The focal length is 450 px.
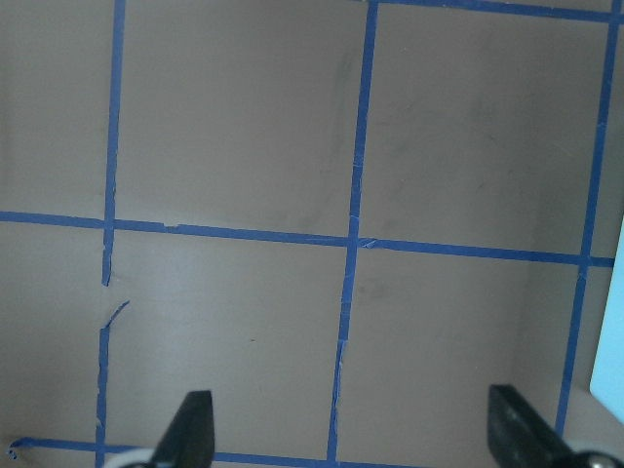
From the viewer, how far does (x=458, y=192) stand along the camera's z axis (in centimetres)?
45.7

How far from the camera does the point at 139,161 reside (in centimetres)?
45.2

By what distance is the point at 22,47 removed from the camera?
1.444 ft

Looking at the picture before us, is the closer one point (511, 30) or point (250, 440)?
point (511, 30)

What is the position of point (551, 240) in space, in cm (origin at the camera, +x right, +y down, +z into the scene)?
(24.2, 0.6, 46.2)

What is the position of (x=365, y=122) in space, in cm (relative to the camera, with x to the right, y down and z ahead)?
(5.1, -11.1, 44.9)

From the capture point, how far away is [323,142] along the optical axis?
45.1 centimetres

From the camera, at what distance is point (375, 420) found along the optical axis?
1.580 ft

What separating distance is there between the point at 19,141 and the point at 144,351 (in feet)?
0.805

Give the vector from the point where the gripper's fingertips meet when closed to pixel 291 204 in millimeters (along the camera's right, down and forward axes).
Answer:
(-35, -88, 297)

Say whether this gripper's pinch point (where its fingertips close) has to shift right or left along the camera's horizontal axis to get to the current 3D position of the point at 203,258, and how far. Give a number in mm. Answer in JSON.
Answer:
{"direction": "left", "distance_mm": 125}

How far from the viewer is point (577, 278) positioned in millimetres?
467

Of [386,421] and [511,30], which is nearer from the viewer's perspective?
[511,30]

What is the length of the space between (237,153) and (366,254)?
0.165 meters

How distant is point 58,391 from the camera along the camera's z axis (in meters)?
0.476

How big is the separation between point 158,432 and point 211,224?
0.755 ft

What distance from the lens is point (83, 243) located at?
46.0 cm

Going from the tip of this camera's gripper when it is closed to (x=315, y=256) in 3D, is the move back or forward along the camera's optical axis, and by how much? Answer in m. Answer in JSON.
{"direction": "forward", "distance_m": 0.303}

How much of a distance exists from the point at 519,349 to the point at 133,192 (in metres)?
0.429

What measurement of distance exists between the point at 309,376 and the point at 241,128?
265 mm

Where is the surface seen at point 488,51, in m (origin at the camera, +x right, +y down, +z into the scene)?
(0.171, -0.179, 0.443)

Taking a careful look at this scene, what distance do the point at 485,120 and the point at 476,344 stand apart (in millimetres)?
230

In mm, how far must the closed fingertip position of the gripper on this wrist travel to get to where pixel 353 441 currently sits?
364

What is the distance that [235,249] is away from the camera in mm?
462
